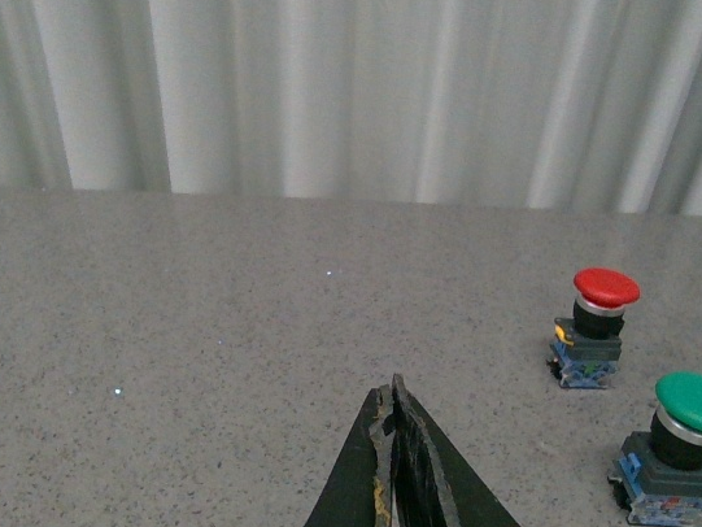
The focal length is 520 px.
Guess how far the spot at pixel (629, 108) is from the lens. Give it in metres.
=> approximately 0.613 m
How far off is the spot at pixel (493, 139) from whoever took this picture in metres?
=> approximately 0.625 m
Please tell me the depth of the spot at pixel (535, 419) as seen from the camera. Give it in metres.
=> approximately 0.322 m
Checking: how far is the spot at pixel (135, 365) from my camera right now in metres?
=> approximately 0.351 m
